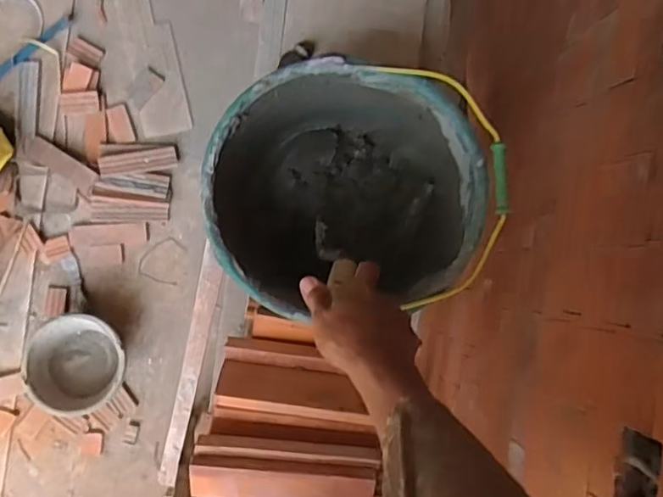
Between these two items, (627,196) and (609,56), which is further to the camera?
(609,56)

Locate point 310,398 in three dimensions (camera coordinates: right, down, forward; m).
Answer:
(-0.028, 0.200, 0.768)

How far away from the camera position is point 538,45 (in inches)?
43.87

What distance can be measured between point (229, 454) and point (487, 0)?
4.164 feet

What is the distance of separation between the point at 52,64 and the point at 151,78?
11.53 inches

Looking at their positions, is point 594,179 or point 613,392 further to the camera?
point 594,179

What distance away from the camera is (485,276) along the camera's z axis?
1258 millimetres

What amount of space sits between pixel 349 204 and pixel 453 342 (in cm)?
74.7

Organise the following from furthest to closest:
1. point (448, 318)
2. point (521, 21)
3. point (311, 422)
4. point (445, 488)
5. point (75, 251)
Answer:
point (75, 251)
point (448, 318)
point (521, 21)
point (311, 422)
point (445, 488)

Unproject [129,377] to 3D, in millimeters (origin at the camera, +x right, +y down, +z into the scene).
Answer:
(-624, 399, 1769)

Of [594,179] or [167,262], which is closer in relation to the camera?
[594,179]

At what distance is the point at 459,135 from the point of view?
628mm

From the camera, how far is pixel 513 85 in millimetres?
1224

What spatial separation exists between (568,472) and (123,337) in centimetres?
135.7

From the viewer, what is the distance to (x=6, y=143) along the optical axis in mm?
1612

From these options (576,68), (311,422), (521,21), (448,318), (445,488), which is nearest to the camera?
(445,488)

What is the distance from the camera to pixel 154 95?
1.75m

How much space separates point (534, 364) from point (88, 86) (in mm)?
1477

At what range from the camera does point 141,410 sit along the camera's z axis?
1.77 meters

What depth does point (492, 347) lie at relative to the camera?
1175 mm

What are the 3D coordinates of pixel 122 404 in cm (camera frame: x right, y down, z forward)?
(-64.0, 47.9, 175.8)

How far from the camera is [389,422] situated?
39.8 cm

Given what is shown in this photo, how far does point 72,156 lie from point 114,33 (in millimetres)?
395
